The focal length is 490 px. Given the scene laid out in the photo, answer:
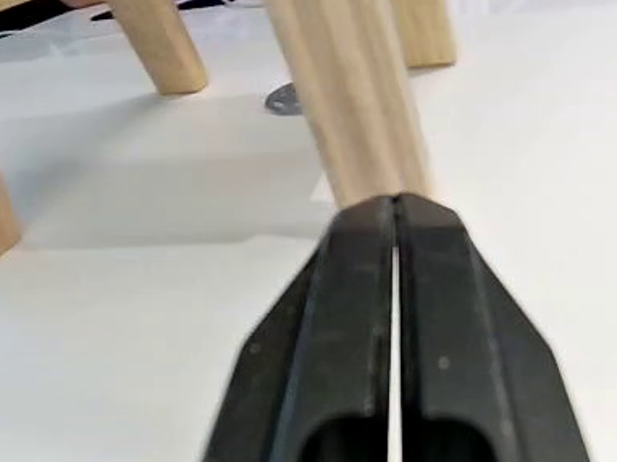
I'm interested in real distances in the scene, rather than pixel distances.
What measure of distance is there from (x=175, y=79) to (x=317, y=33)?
0.25 m

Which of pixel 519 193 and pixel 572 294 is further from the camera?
pixel 519 193

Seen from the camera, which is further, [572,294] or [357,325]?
[572,294]

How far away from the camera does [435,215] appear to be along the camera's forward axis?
0.269 ft

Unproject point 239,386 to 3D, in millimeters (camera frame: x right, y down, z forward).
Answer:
(-8, 19, 64)

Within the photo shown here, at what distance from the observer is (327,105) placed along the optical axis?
0.533 ft

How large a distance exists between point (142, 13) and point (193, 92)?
0.215 feet

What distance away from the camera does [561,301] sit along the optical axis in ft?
0.45

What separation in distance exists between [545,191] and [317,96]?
0.10m

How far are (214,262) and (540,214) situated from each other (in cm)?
12.6

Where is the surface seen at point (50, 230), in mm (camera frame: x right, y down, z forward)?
(-120, -1, 254)

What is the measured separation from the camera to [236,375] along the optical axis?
2.58 inches

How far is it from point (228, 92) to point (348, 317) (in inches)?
12.78

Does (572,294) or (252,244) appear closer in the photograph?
(572,294)

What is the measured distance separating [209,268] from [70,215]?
104 millimetres

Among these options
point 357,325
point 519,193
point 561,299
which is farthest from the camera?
point 519,193

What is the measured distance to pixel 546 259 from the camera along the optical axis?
0.15 m

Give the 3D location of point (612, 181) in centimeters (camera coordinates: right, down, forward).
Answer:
(11.6, -1.8, 17.3)

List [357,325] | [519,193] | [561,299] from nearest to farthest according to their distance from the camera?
[357,325] < [561,299] < [519,193]

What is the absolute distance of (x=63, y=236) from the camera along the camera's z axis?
0.803 ft

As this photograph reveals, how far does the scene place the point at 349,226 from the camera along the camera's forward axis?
3.25 inches

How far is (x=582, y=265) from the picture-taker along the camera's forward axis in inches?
5.70

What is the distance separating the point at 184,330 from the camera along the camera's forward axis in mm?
174
